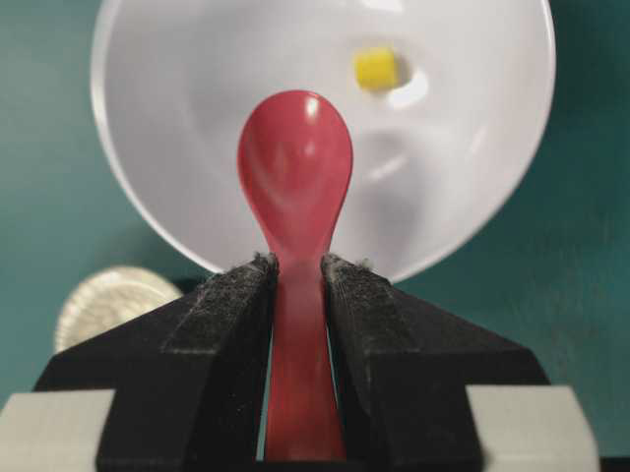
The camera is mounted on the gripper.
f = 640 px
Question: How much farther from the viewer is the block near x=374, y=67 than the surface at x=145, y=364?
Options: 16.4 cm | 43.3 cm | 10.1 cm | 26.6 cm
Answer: 16.4 cm

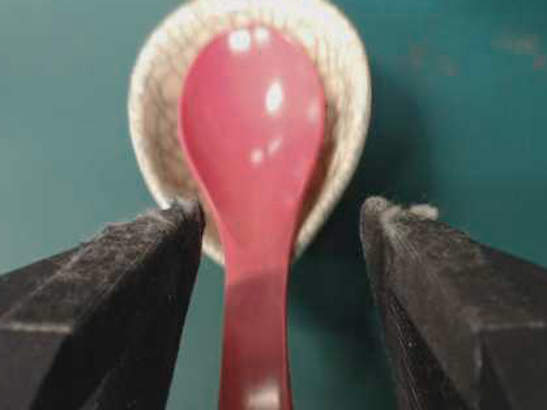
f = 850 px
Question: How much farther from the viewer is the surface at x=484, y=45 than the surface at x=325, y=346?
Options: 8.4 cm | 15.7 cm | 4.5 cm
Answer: 4.5 cm

